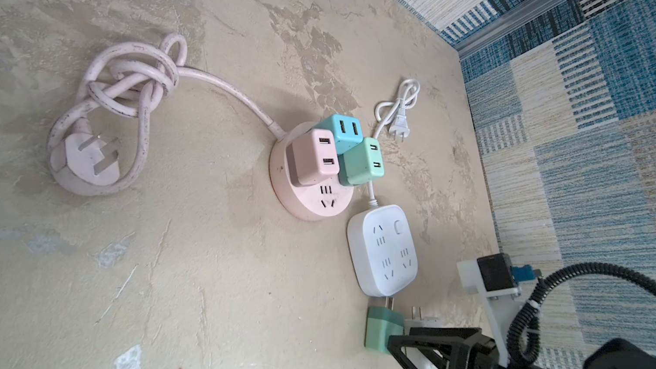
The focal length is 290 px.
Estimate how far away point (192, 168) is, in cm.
25.8
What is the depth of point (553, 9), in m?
0.667
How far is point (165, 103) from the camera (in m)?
0.255
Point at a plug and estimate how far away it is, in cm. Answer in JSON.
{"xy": [83, 159], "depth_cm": 18.5}
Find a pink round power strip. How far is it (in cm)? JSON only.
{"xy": [312, 202], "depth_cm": 29.9}
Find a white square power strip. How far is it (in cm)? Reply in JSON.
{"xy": [381, 246], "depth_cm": 35.4}
